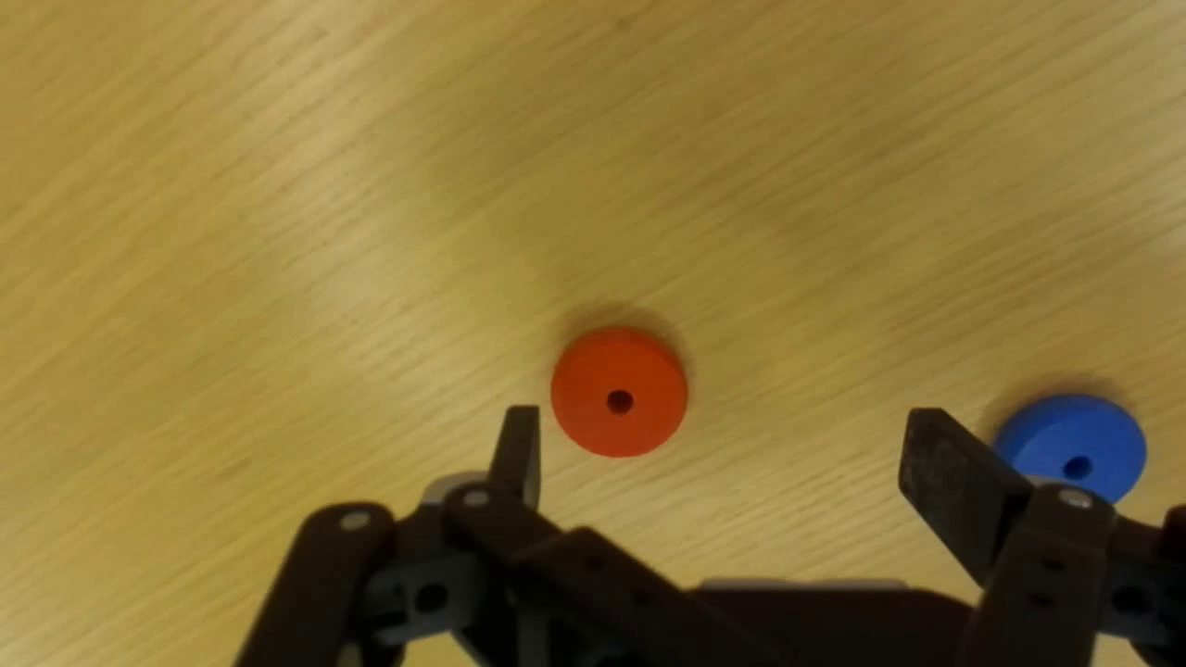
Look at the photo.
If the orange disc near (619, 383) drifted to the left in the image, would it gain clearance from the blue disc near (1072, 438)? yes
If a person looks straight into the lens, is the orange disc near (619, 383) on their left side relative to the blue disc near (1072, 438)? no
